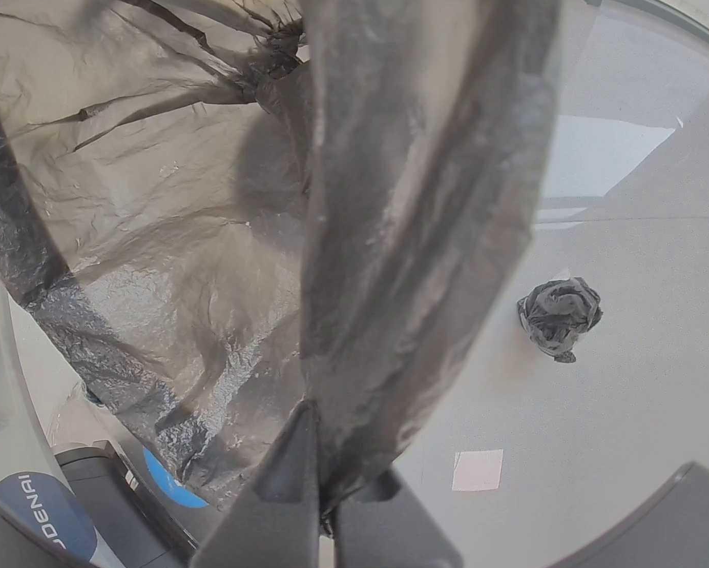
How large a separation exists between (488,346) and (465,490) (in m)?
0.239

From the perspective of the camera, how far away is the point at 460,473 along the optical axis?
366mm

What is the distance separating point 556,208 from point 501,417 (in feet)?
1.167

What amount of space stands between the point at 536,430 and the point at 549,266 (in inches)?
10.27

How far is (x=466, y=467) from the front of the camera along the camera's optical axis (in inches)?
14.41

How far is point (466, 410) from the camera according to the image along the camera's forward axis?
15.07 inches

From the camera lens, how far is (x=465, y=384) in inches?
15.29

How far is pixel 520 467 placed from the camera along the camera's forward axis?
1.143 ft

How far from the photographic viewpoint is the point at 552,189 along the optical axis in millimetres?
404

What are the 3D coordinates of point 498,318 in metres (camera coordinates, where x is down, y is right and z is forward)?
(0.056, 0.226, 0.395)

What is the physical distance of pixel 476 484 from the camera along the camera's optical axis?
357mm

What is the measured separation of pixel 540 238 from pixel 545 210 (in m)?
0.054

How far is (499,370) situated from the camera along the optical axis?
383mm

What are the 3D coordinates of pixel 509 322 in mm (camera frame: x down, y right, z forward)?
(62, 245, 391)

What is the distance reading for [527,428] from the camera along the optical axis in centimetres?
35.8

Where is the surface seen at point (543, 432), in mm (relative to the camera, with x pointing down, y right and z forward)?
(239, 306, 351)
